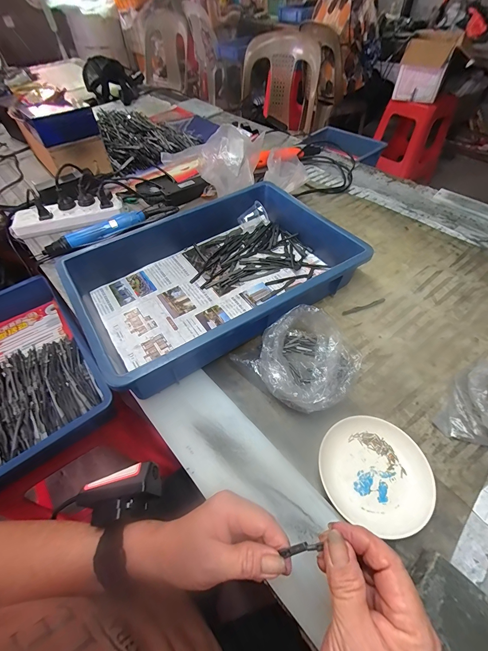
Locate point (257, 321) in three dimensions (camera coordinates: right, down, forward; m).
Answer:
(0.017, -0.005, 0.377)

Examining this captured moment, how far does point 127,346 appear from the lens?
427 millimetres

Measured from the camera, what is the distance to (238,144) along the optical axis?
594mm

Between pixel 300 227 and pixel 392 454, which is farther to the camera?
pixel 300 227

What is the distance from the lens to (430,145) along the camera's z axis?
1.72m

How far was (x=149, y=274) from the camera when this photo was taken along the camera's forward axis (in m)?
0.53

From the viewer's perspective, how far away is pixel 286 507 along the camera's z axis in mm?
300

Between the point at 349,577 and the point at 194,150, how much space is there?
763 millimetres

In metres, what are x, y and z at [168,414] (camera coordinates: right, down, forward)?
(-0.097, 0.114, 0.363)

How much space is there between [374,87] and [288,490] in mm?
2334

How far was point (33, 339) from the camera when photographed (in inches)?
25.61

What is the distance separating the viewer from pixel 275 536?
22.1 centimetres

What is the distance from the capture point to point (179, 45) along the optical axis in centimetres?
171.6

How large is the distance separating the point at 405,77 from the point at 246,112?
836 mm

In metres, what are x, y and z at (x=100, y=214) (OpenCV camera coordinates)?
(-0.317, -0.245, 0.623)

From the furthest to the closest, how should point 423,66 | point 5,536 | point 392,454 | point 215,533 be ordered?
point 423,66, point 392,454, point 5,536, point 215,533

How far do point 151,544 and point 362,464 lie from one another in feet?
0.77

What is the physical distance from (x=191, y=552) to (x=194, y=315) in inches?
12.35

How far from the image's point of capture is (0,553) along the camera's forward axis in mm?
239

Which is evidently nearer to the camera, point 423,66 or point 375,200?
point 375,200

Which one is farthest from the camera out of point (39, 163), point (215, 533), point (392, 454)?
point (39, 163)

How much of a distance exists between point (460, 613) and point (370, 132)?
2454 millimetres

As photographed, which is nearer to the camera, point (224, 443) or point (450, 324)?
point (224, 443)
